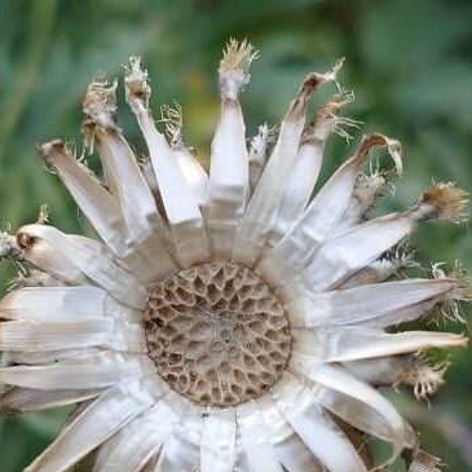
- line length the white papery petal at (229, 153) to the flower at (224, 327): 1.4cm
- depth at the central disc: 12.5cm
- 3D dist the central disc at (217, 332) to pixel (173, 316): 0.3cm
